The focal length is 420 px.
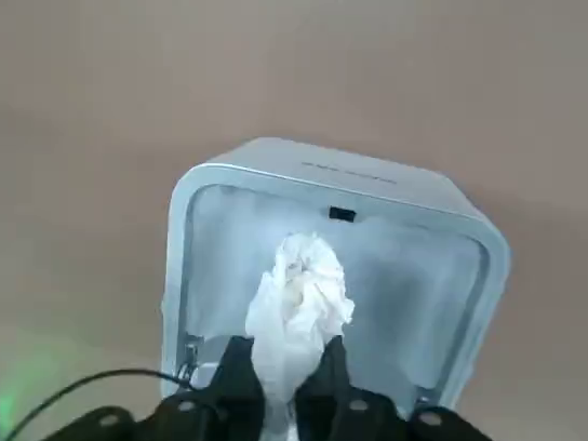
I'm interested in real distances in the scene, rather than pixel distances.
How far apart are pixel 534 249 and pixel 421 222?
15.5 cm

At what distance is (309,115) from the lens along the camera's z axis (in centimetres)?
27.8

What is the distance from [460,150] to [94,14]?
256mm

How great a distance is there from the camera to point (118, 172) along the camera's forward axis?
12.41 inches

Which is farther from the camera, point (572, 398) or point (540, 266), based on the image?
point (572, 398)

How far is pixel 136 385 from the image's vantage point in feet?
1.26

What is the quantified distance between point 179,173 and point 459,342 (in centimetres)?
21.7

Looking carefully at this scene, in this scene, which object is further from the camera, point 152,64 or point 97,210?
point 97,210

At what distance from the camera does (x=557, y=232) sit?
0.906 feet

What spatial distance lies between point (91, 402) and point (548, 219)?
1.391 ft

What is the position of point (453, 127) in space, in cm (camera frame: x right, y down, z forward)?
(10.3, -6.0, 26.5)

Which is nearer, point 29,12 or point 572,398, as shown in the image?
point 29,12

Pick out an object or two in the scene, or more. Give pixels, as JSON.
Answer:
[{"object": "used tissue", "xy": [297, 304]}, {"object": "stainless steel trash bin", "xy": [456, 235]}]

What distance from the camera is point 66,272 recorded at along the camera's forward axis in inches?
13.91

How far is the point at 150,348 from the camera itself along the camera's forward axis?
0.37 meters

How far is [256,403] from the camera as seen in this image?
11.0 cm

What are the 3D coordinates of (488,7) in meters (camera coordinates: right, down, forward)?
(0.114, -0.126, 0.241)

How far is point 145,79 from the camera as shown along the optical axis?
28.9cm
